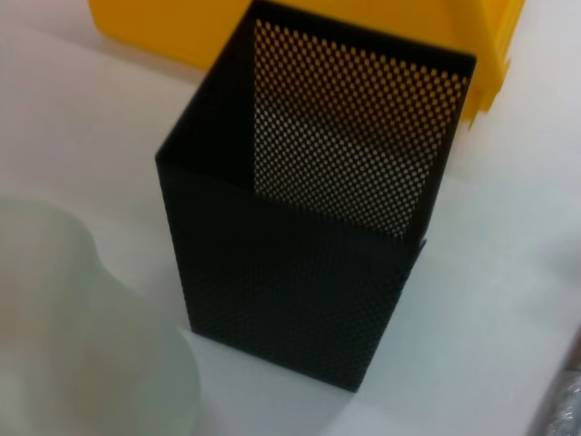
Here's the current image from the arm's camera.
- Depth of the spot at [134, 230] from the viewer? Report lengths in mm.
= 274
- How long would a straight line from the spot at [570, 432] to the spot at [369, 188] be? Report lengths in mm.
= 113
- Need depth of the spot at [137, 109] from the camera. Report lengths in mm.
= 313
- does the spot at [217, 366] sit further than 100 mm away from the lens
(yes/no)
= yes
